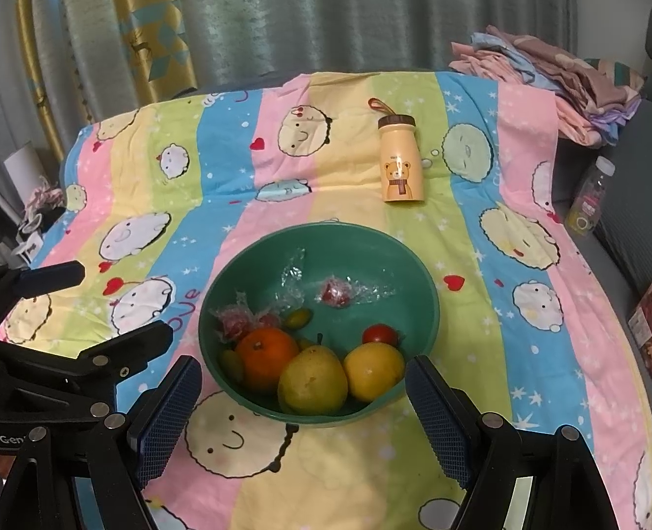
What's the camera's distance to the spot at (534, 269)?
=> 367 millimeters.
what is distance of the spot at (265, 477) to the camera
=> 205 millimeters.
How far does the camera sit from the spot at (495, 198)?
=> 497 millimeters.
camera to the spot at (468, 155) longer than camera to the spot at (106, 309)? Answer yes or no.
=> Yes.
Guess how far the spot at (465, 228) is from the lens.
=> 429 millimeters.
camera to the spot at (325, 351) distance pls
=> 235 millimeters.
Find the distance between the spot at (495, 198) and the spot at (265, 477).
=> 561 millimeters.
